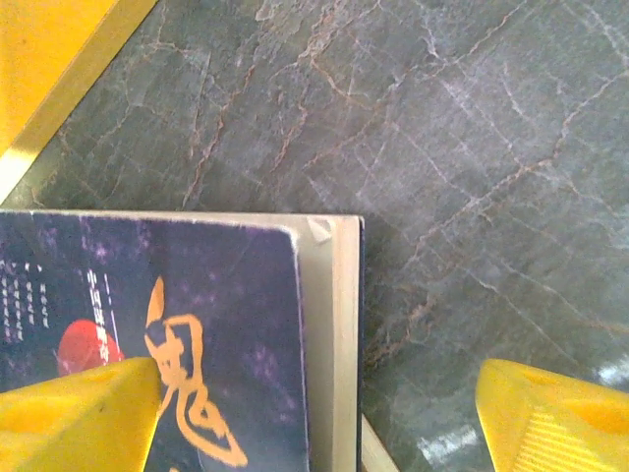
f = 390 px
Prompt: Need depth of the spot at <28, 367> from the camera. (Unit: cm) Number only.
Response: 13.5

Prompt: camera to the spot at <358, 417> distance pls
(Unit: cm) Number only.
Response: 9.8

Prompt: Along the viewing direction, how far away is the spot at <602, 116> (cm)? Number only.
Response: 9.3

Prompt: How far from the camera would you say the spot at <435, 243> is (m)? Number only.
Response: 0.109

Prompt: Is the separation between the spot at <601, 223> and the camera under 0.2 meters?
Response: Yep

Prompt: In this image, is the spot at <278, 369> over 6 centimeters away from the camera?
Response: Yep

